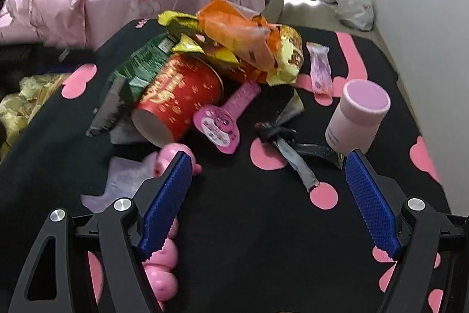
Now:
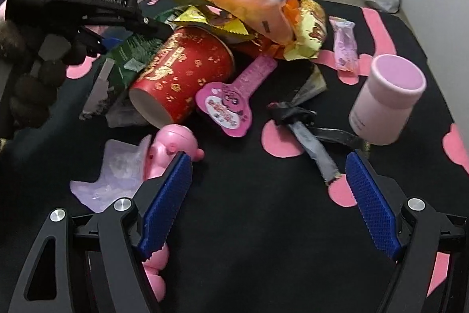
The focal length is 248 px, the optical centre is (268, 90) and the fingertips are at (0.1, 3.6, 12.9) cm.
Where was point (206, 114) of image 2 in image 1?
[202, 134]
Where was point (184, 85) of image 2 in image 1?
[184, 108]
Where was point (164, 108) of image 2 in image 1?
[166, 127]
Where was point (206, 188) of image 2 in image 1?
[206, 198]
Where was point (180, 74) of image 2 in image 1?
[180, 98]
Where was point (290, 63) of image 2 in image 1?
[272, 88]
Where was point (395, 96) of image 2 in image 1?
[364, 116]
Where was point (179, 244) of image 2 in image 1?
[186, 248]
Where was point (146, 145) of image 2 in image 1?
[152, 161]
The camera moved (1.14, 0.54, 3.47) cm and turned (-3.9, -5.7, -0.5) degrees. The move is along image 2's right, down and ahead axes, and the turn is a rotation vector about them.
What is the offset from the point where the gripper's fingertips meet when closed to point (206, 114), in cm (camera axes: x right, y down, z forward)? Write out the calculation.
Same point in image 1: (202, 134)
Lens distortion: small
Without the rotation = (202, 134) rotated by (3.9, 5.7, 0.5) degrees = (228, 116)
Shift in x = 228 - 206 = 22 px
Pixels from centre = 228 - 268 = -40 px
Depth = (focal length · move right - pixels from centre · move ahead) / shift = (248 · 1.14 - (-40) · 3.47) / 22 = (282.72 - (-138.8)) / 22 = 421.52 / 22 = 19.2 cm
Right of the camera = (x - centre x) · depth / focal length = (206 - 268) · 19.2 / 248 = -4.8 cm
Down from the camera = (y - centre y) · depth / focal length = (114 - 90) · 19.2 / 248 = 1.9 cm
From the fingertips = (right, down, depth) - fingertips = (-4.8, 1.9, 19.2) - (0.1, 3.6, 12.9) = (-4.9, -1.7, 6.3) cm
If I closed now, would that point be between the fingertips? no
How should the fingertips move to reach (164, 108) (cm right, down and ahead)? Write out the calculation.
Same point in image 1: (166, 127)
Lens distortion: small
Without the rotation = (166, 127) rotated by (3.9, 5.7, 0.5) degrees = (194, 108)
Shift in x = 194 - 164 = 30 px
Pixels from centre = 194 - 268 = -74 px
Depth = (focal length · move right - pixels from centre · move ahead) / shift = (248 · 1.14 - (-74) · 3.47) / 30 = (282.72 - (-256.78)) / 30 = 539.5 / 30 = 18.0 cm
Right of the camera ≈ -8.1 cm
Down from the camera ≈ 1.3 cm
From the fingertips = (right, down, depth) - fingertips = (-8.1, 1.3, 18.0) - (0.1, 3.6, 12.9) = (-8.2, -2.3, 5.1) cm
If I closed now, would that point be between the fingertips? no
